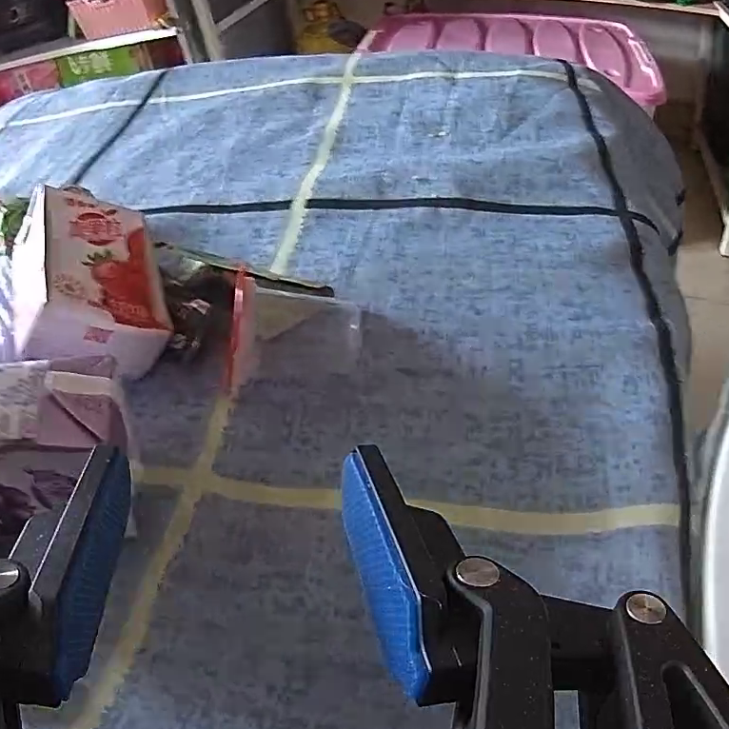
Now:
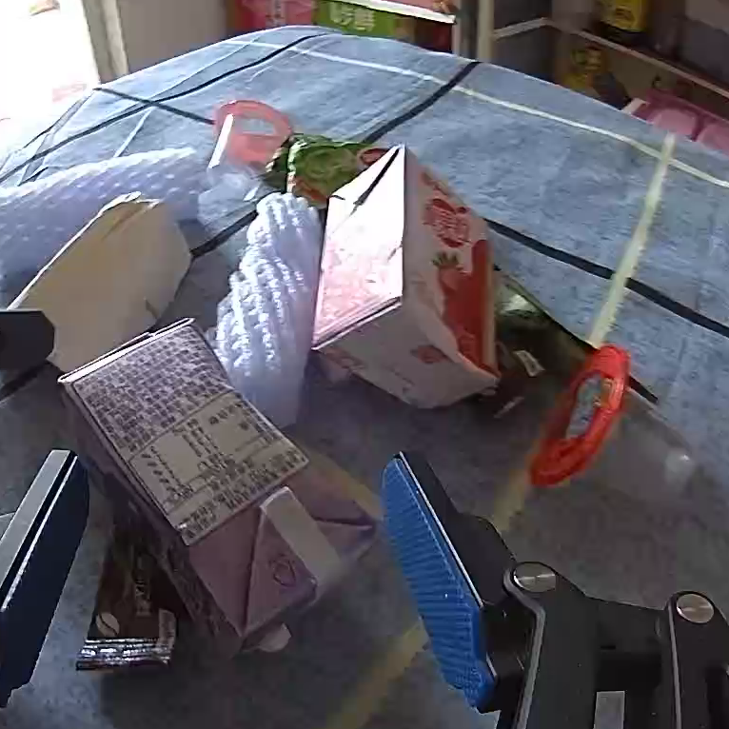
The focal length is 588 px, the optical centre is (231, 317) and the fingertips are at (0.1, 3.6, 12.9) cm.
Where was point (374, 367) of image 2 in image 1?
[78, 361]
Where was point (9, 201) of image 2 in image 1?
out of view
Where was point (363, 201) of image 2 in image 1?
[25, 240]
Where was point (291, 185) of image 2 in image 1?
[2, 248]
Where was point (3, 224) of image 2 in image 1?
out of view
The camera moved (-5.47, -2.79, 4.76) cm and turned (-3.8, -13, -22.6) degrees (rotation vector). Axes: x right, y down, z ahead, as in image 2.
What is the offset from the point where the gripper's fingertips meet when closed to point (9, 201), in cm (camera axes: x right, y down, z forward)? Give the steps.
Match in image 1: out of view, so can't triangulate
Depth by eye ≈ 25.5 cm
Right of the camera ≈ -10.3 cm
Down from the camera ≈ -5.4 cm
From the fingertips = (right, down, depth) - fingertips = (-10.3, -5.4, 25.5) - (0.1, 3.6, 12.9) = (-10.4, -9.0, 12.6) cm
Between the fingers? no
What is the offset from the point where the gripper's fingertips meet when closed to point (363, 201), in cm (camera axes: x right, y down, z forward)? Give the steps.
Match in image 1: (25, 240)
Lens distortion: too large to triangulate
Depth by eye ≈ 19.1 cm
Right of the camera ≈ 4.4 cm
Down from the camera ≈ -3.9 cm
From the fingertips = (right, down, depth) - fingertips = (4.4, -3.9, 19.1) - (0.1, 3.6, 12.9) = (4.3, -7.5, 6.2) cm
Between the fingers? no
